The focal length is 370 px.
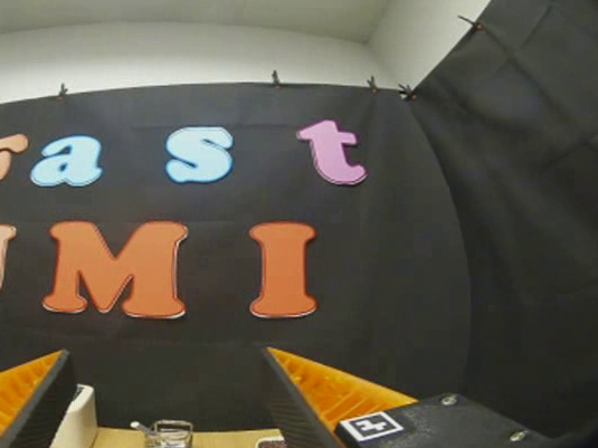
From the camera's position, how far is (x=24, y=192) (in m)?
0.766

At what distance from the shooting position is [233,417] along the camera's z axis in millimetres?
758

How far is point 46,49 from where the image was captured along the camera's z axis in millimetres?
1147

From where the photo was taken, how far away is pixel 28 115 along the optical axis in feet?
2.743

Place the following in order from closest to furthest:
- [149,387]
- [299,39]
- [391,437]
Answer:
[391,437] < [149,387] < [299,39]

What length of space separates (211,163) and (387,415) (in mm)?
902

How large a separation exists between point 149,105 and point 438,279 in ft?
3.272

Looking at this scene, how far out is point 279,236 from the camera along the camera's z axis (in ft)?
2.984

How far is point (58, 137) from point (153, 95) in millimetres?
316

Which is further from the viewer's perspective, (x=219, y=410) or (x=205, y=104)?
(x=205, y=104)

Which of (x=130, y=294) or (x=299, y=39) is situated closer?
(x=130, y=294)

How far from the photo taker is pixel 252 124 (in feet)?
3.249

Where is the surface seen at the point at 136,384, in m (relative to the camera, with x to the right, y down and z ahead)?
(-0.345, 0.439, 0.717)

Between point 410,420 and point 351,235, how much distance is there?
88.6 centimetres

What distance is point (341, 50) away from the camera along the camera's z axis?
1.745 meters

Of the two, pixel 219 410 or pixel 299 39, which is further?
pixel 299 39

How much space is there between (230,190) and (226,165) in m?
0.080

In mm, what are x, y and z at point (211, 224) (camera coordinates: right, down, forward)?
(-211, 0, 873)

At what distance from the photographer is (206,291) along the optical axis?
82.3 centimetres

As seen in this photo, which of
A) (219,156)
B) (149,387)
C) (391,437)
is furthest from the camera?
(219,156)

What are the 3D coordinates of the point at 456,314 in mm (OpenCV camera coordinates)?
(485, 281, 972)

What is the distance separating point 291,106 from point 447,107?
0.522 m

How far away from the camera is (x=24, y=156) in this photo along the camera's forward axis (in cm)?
79.6
